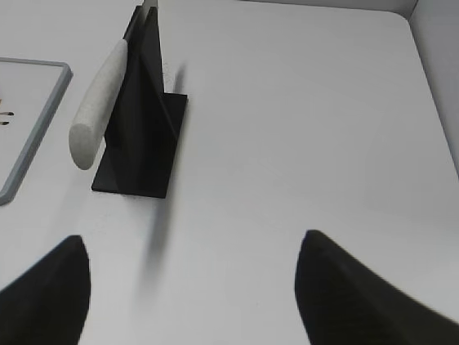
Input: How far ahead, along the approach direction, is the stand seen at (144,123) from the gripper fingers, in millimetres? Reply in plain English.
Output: Projected onto the approach axis, the distance from the fingertips to the stand seen at (144,123) comes to 298 mm.
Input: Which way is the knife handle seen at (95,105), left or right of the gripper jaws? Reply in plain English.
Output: Measured against the claw, the knife handle seen at (95,105) lies left.
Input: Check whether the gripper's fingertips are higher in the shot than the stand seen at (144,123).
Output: No.
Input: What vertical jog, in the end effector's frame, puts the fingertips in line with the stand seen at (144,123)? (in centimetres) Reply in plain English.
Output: The TCP, moving up or down in the gripper frame to center on the stand seen at (144,123), needs to go 4.2 cm down.
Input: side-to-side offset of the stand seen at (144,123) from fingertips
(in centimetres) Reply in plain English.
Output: The left/right gap between the gripper fingers and the stand seen at (144,123) measures 4.6 cm left.
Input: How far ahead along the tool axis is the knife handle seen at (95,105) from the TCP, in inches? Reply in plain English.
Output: The knife handle seen at (95,105) lies ahead of the gripper tips, along the gripper axis, by 7.0 in.
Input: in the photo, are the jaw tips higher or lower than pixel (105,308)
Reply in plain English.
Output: The jaw tips are higher in the photo.
